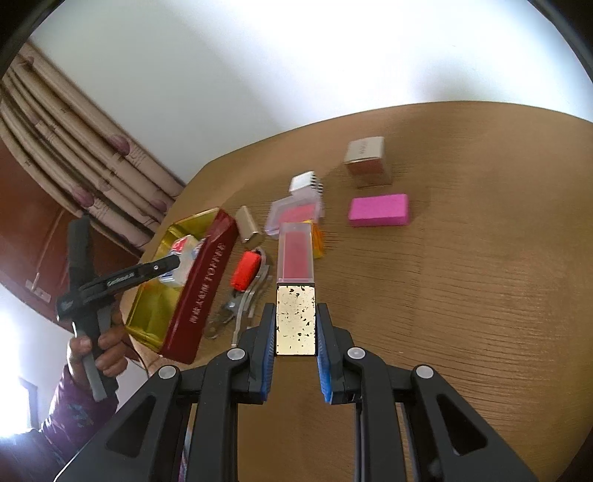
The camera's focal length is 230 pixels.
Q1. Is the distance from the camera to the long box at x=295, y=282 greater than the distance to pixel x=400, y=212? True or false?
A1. false

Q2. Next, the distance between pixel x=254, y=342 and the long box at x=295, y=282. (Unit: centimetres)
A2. approx 4.3 centimeters

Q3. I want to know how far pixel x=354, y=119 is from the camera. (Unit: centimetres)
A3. Estimated at 39.2 centimeters.

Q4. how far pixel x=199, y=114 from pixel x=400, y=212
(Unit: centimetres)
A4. I get 63.0 centimeters.

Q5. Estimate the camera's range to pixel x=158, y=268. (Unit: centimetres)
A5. About 25.5 centimeters.

